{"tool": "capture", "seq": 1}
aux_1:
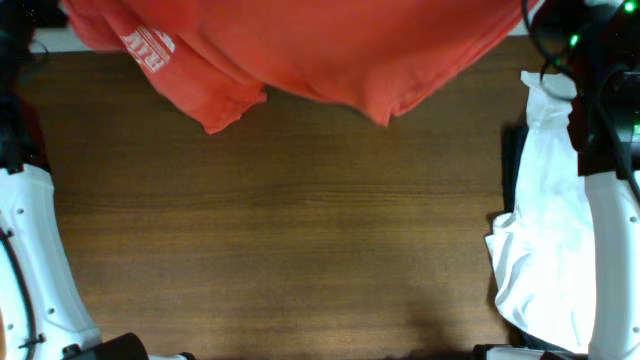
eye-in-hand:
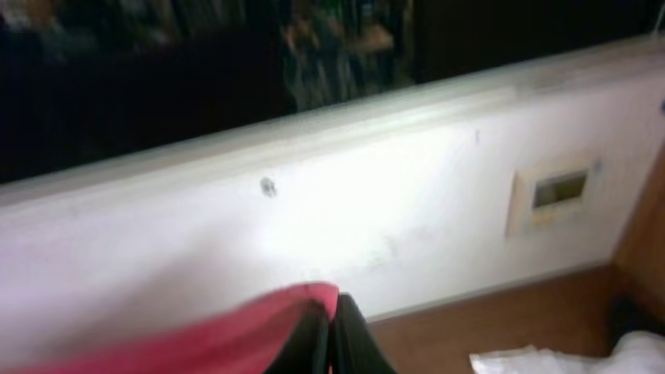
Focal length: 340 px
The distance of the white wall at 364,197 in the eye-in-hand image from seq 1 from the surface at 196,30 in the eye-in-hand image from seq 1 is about 0.286 metres.
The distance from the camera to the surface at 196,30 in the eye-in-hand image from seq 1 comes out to 0.368 metres.
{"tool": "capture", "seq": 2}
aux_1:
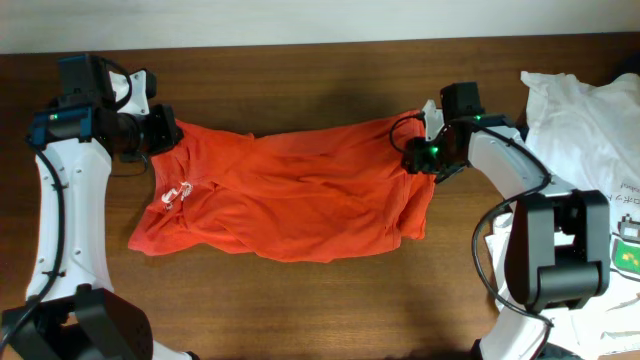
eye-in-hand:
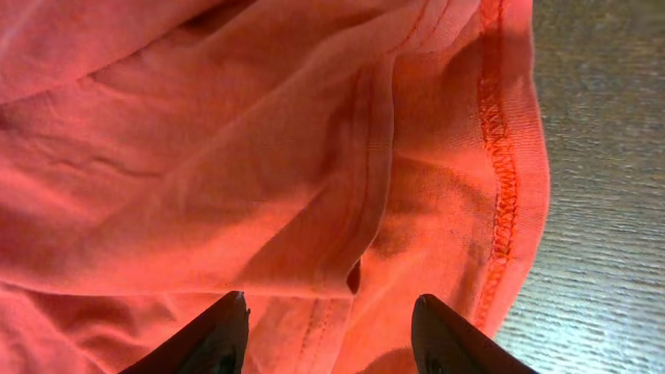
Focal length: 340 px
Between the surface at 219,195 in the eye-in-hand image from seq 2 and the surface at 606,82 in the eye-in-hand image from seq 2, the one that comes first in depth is the surface at 606,82 in the eye-in-hand image from seq 2.
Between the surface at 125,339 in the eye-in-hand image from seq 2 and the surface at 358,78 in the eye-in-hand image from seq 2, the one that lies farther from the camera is the surface at 125,339 in the eye-in-hand image from seq 2.
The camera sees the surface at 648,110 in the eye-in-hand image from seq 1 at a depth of 0.454 metres.
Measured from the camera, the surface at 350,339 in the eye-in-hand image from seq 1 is 0.065 metres away.
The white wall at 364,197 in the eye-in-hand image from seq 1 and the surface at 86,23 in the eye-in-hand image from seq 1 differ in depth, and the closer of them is the surface at 86,23 in the eye-in-hand image from seq 1.
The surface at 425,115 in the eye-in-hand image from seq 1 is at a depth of 0.416 metres.
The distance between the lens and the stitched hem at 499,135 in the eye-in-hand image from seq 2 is 0.116 metres.
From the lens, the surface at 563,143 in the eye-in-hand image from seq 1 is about 0.464 metres away.
